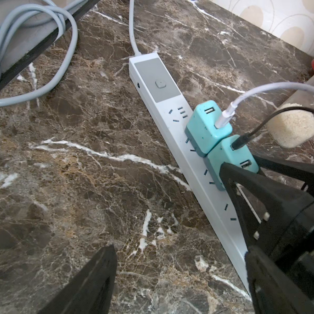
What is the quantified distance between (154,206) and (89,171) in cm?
8.4

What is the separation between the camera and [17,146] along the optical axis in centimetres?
21.7

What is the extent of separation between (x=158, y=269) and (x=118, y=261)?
41 millimetres

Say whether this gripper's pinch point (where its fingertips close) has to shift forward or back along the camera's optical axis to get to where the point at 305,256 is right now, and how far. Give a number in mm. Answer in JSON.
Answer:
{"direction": "back", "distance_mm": 23}

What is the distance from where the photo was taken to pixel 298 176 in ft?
0.416

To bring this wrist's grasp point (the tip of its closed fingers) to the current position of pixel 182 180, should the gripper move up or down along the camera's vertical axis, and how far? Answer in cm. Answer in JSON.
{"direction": "up", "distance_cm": 2.2}

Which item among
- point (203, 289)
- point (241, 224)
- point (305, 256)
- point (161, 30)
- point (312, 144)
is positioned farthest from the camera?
point (161, 30)

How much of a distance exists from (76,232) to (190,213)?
0.123 meters

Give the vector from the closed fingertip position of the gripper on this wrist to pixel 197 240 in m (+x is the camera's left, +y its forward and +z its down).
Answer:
(-0.034, 0.103, 0.039)

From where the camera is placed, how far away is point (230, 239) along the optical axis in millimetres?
178

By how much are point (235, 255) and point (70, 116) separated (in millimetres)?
248

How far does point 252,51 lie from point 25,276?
46.7 centimetres

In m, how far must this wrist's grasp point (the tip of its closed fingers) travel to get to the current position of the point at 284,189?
0.075

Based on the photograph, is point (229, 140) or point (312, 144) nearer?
point (229, 140)

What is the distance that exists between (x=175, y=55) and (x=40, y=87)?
206mm

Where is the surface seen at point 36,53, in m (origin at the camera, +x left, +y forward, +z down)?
(0.166, 0.271, -0.137)

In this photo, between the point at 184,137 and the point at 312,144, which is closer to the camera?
the point at 184,137

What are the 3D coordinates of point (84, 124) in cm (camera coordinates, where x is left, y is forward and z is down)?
(8.9, 23.5, -3.9)

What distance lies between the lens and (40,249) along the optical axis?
0.599ft

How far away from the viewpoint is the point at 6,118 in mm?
227

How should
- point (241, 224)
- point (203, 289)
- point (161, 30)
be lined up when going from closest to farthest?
point (241, 224) < point (203, 289) < point (161, 30)

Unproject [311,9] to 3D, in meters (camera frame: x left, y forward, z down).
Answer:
(-0.347, 0.352, -0.311)

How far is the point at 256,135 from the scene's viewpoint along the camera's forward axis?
0.263 m

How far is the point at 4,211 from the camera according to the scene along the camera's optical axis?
0.629ft

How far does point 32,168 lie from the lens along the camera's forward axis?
0.209 meters

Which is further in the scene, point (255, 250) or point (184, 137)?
point (184, 137)

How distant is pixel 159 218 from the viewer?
0.665ft
